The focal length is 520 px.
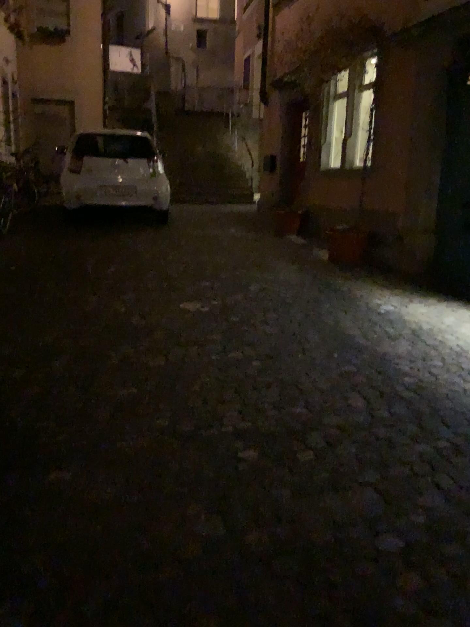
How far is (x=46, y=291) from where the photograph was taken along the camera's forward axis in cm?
457

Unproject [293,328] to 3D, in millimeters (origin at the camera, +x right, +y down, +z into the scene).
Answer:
(451, 163, 3920)

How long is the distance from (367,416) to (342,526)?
86 centimetres

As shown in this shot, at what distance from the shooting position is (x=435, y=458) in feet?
7.55

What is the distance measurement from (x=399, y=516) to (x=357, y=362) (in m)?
1.49

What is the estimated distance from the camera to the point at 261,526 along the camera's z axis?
189 centimetres

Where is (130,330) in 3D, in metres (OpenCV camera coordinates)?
(-0.76, 0.18, 3.80)

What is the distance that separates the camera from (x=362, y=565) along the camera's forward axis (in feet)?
5.59

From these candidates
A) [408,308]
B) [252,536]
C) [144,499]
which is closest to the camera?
[252,536]

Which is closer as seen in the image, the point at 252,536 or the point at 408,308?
the point at 252,536

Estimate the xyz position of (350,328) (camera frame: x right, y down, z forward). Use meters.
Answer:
(0.88, 0.16, 3.95)

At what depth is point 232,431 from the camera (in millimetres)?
2539

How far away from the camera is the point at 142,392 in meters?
2.92

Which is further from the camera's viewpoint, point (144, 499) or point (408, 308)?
point (408, 308)

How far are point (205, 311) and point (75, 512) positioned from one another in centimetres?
243

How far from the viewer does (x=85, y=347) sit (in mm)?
3482

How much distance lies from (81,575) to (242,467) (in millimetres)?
789

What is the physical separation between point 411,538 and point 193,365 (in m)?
1.75

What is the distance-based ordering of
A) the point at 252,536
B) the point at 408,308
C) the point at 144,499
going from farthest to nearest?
the point at 408,308 → the point at 144,499 → the point at 252,536

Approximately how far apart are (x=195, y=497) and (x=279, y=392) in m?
1.02

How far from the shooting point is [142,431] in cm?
253

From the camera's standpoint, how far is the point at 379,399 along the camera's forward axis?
112 inches
